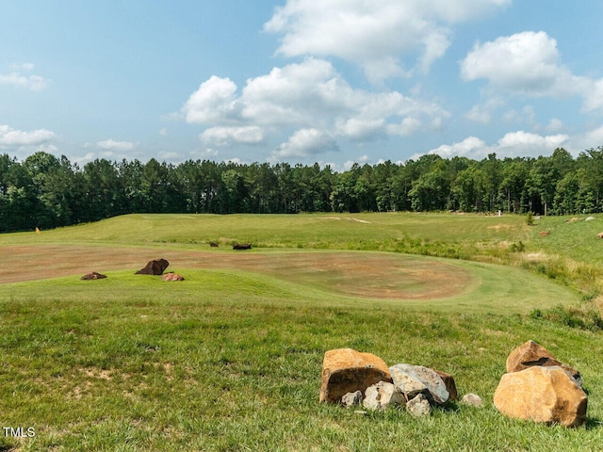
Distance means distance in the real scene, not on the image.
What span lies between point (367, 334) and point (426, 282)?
17.0 m

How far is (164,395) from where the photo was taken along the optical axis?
810 centimetres

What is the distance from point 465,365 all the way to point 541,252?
3946 cm

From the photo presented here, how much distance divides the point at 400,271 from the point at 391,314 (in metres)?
16.6

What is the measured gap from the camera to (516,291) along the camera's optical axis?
25.1 metres

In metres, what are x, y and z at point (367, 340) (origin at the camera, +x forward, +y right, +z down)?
(12.96, 2.39, 4.12)

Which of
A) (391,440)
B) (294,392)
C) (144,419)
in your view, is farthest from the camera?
(294,392)

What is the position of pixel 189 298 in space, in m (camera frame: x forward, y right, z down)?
(17.61, -5.46, 3.57)

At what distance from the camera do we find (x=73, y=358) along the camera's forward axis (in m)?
9.50

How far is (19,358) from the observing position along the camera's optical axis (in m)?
9.16

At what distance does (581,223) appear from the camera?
63594 millimetres

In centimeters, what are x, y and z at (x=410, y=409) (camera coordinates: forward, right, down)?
(706, 213, 359)

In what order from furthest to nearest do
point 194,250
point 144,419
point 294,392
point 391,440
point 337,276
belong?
point 194,250 > point 337,276 > point 294,392 > point 144,419 > point 391,440

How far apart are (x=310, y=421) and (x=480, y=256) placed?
132 feet

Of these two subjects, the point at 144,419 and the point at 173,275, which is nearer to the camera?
the point at 144,419

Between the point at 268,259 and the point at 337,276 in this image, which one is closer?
the point at 337,276

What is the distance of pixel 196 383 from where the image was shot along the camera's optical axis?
8.76m

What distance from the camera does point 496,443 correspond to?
5.60 metres

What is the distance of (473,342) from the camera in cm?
1381

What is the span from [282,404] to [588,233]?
61.4 meters

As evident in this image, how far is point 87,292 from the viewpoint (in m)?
18.3

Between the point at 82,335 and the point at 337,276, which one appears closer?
the point at 82,335

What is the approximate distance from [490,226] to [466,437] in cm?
8002
